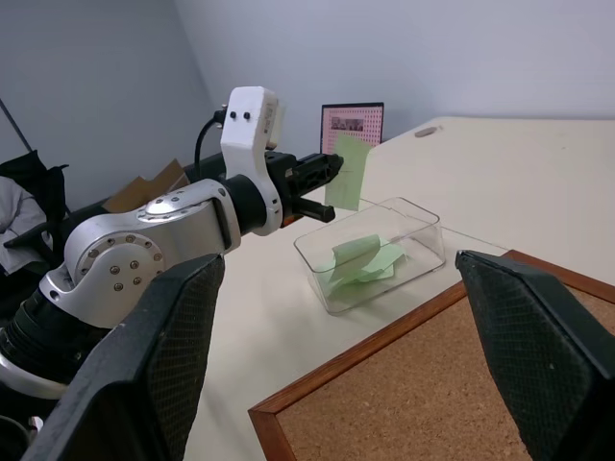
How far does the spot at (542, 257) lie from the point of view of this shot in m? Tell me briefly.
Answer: I'd say 0.352 m.
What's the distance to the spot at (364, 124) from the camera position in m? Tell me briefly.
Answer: It's roughly 0.982 m from the lens.
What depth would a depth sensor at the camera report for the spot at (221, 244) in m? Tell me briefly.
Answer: Roughly 0.272 m.
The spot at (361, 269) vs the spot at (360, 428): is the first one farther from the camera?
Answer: Yes.
